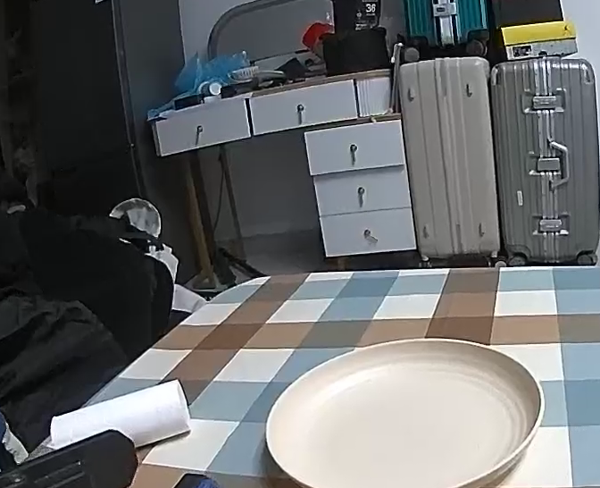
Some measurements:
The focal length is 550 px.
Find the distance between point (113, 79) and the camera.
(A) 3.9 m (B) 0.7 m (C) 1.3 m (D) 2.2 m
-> (D) 2.2 m
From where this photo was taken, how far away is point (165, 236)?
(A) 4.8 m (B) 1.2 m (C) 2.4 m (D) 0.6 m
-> (C) 2.4 m
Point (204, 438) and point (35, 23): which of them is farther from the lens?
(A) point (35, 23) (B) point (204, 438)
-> (A) point (35, 23)
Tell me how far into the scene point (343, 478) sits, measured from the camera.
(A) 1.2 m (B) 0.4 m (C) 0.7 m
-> (B) 0.4 m
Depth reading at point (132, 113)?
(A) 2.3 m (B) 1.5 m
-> (A) 2.3 m
